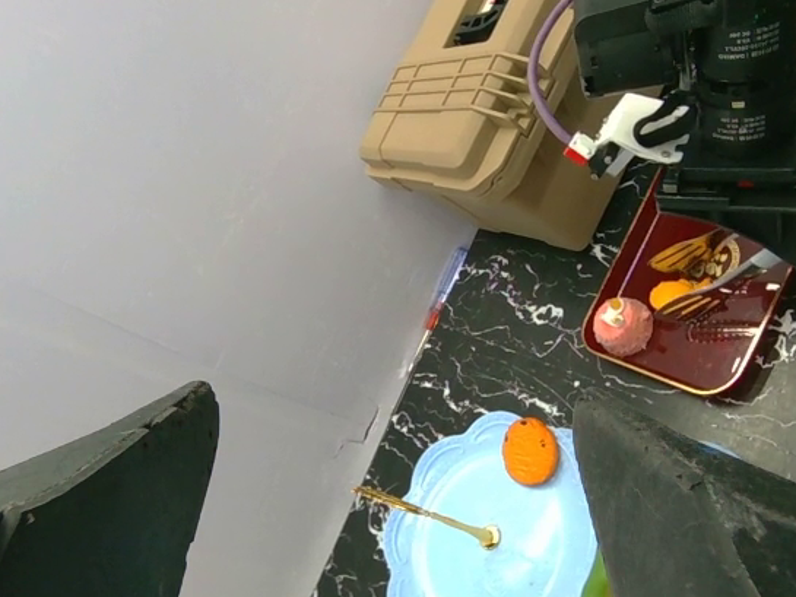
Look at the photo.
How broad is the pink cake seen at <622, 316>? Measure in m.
About 0.053m across.
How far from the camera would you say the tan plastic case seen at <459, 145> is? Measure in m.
0.576m.
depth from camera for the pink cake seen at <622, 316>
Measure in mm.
580mm, roughly.
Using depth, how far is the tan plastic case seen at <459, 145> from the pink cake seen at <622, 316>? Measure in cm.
Around 21.7cm, point to point.
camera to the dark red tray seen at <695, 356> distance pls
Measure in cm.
Depth: 55.1cm.
